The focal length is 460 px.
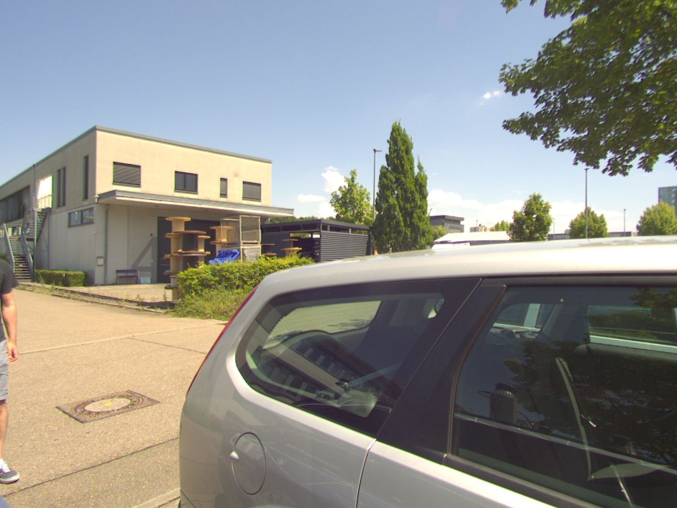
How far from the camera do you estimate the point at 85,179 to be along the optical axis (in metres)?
28.6

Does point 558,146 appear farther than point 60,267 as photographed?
No

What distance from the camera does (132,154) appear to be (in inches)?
1109

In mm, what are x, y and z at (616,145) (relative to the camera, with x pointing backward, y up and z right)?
(-8653, 1999, 5232)

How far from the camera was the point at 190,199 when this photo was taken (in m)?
30.8

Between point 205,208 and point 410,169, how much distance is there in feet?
41.8

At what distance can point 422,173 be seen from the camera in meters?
26.8

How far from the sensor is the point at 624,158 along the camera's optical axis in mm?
10236

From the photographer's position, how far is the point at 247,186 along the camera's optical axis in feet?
112

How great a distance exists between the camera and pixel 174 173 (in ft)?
98.9

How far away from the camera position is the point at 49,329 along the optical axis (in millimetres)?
10583

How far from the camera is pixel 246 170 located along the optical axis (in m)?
33.9

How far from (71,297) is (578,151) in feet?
69.5

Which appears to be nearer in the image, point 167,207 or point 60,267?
point 167,207

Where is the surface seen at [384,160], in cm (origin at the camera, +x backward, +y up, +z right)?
(-2773, 550, 282)

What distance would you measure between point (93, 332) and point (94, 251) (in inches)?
752

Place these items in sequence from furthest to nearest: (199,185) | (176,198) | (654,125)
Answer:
(199,185), (176,198), (654,125)

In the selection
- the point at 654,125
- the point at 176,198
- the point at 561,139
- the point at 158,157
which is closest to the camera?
the point at 654,125

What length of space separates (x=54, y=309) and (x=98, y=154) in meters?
13.6

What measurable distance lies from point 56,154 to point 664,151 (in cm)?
3608

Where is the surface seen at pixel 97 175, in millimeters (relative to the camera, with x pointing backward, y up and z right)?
(-26798, 4477, -14089)

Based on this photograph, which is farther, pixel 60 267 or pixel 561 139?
pixel 60 267

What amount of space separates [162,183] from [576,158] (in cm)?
2559
